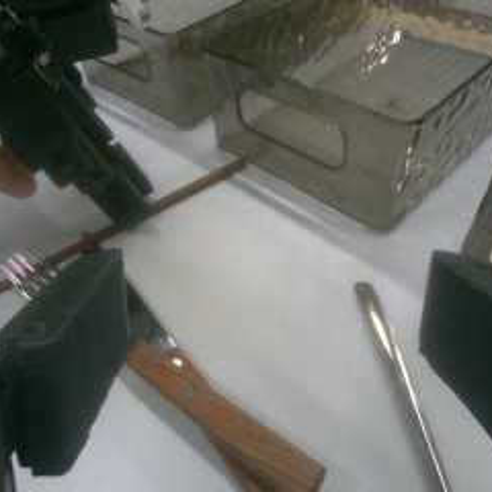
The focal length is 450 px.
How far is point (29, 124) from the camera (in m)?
0.200
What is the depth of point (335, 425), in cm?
19.3
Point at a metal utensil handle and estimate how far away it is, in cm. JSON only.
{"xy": [365, 290], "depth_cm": 23.7}
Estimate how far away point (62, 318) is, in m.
0.071
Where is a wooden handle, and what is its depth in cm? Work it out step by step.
Position in the image: (279, 466)
Edge pixels: (210, 438), (235, 405)
Apparent size = √((235 - 210)² + (438 - 405)²) = 41 px
Physical size ≈ 1.6 cm
Distance from the camera = focal length × physical size / apparent size = 450 × 1.6 / 41 = 17.6 cm
